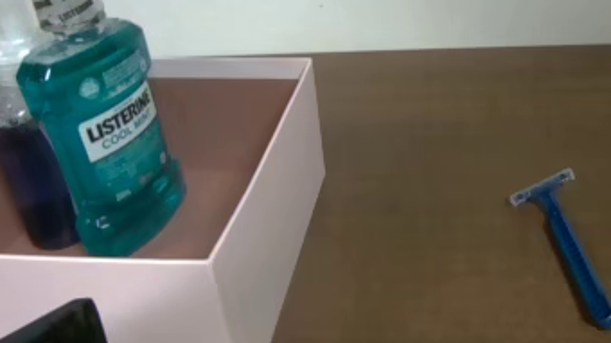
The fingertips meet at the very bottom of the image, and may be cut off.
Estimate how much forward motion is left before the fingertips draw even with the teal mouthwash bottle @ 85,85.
20.8 centimeters

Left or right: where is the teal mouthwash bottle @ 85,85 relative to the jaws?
Left

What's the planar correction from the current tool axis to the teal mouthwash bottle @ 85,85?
15.7 centimeters left and 3.9 centimeters down

